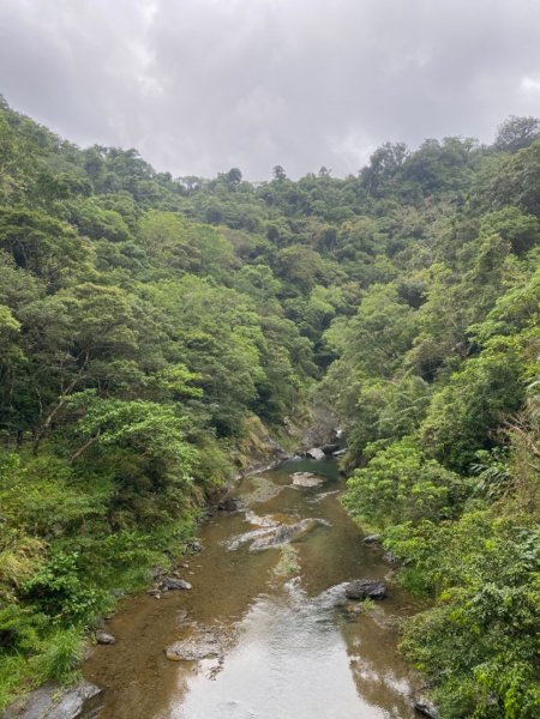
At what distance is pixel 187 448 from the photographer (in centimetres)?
2022

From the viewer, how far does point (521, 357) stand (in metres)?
18.7

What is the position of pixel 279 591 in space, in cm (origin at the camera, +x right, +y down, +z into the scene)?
(32, 815, 1641)

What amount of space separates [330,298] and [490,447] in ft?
179

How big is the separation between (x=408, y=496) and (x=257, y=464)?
2287cm

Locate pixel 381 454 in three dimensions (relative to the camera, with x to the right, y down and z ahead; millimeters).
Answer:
(5423, 4661, 22828)

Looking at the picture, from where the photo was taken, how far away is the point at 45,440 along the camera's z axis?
20.6 meters

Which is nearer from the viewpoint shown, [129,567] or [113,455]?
[129,567]

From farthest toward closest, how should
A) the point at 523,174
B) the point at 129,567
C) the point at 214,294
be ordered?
the point at 214,294 → the point at 523,174 → the point at 129,567

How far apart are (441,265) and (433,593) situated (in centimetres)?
3547

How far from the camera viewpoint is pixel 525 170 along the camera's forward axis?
130 ft

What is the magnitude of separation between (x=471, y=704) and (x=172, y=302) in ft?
112

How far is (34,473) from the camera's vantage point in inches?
693

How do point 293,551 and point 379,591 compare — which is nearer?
point 379,591

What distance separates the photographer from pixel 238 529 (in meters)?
23.0

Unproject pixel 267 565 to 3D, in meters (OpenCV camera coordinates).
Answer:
(-0.12, 8.20, 18.61)

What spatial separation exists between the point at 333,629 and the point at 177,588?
219 inches

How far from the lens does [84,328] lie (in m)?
21.9

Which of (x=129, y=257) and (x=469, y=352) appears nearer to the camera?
(x=469, y=352)

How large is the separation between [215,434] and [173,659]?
66.4 ft

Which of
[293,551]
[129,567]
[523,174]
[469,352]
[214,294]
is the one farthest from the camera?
[214,294]

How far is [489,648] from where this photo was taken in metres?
8.85

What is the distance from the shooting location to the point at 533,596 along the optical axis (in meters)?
8.06
